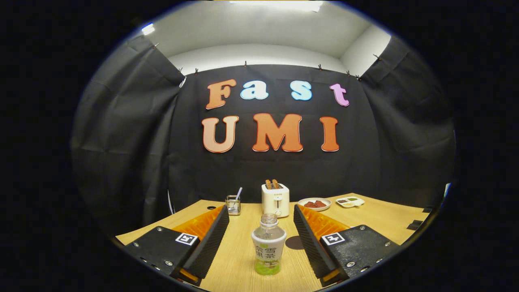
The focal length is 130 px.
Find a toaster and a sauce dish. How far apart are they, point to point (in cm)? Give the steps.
Toaster: at (276, 199), depth ≈ 53.3 cm
Sauce dish: at (350, 201), depth ≈ 59.0 cm
Difference across the image ≈ 45.5 cm
Depth difference = 59.0 − 53.3 = 5.7 cm
Distance = √(difference across the image² + depth difference²) = √(45.5² + 5.7²) = 45.9 cm
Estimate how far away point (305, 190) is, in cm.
84.1
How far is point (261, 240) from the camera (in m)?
0.186
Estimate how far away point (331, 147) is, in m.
0.891
